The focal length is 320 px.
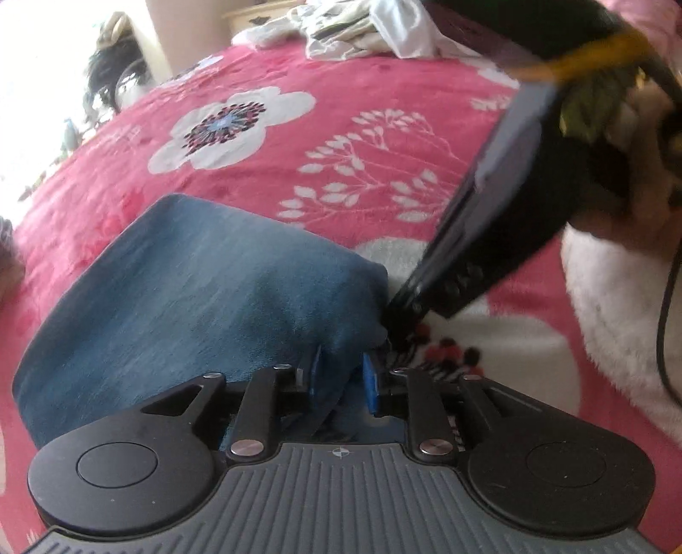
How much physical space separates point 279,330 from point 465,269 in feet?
0.320

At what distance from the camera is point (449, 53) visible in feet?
1.369

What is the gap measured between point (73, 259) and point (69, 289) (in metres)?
0.166

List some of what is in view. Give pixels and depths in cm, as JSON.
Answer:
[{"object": "pink flowered blanket", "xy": [299, 71], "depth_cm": 44.7}]

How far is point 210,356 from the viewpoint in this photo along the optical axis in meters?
0.144

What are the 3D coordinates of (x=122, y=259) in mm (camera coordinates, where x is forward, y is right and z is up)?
(186, -156, 14)

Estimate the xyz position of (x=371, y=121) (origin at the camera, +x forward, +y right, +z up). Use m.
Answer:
(0.303, 0.031, 0.166)

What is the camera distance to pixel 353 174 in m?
0.255

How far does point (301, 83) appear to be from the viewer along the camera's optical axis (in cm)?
40.6

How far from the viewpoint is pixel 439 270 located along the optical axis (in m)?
0.098

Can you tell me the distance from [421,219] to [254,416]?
18.3 cm

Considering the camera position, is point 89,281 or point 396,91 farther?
point 396,91

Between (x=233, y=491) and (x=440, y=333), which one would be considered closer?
(x=233, y=491)

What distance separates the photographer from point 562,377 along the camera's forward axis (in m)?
0.149

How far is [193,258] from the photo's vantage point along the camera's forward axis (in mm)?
187

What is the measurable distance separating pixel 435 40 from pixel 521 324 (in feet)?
1.599

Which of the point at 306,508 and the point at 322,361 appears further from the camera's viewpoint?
the point at 322,361

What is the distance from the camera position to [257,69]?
1.663ft
